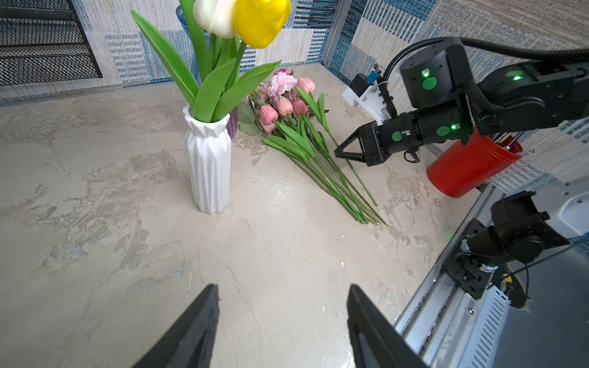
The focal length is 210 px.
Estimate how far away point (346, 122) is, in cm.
64.9
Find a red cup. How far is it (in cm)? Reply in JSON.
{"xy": [468, 166], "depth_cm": 48.8}
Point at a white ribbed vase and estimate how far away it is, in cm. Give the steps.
Location: (209, 166)
Edge pixels: (188, 160), (230, 157)
Size in pixels = √((230 - 188)² + (160 - 157)²) = 42 px
Real size ≈ 5.4 cm
Depth = focal length × real size / size in pixels = 210 × 5.4 / 42 = 27.0 cm
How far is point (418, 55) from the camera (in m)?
0.288
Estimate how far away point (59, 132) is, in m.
0.395
